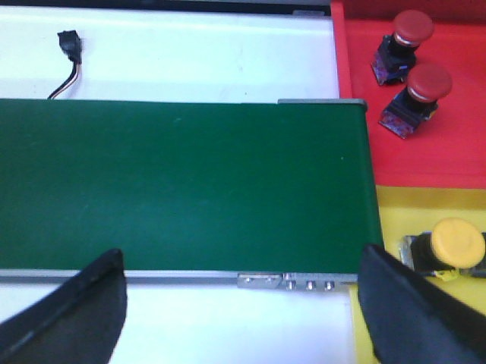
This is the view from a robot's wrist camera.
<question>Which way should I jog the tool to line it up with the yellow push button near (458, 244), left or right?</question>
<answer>right</answer>
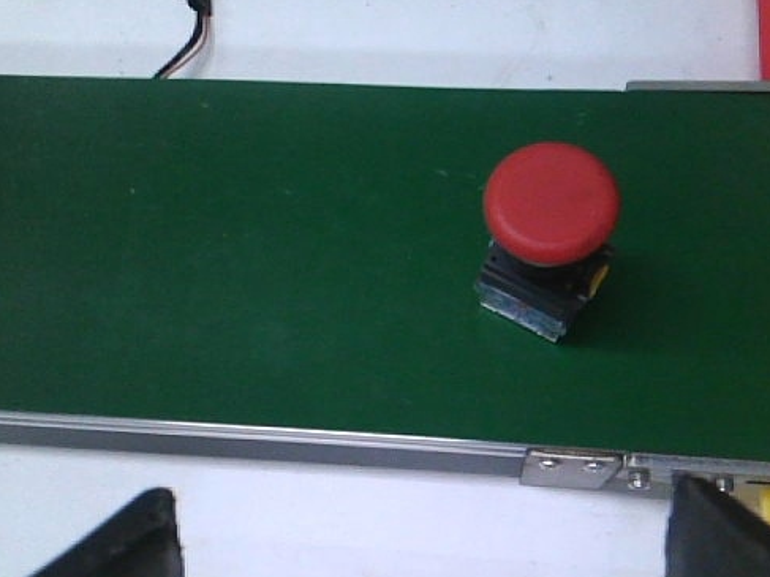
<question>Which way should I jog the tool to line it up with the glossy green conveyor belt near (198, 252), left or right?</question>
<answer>left</answer>
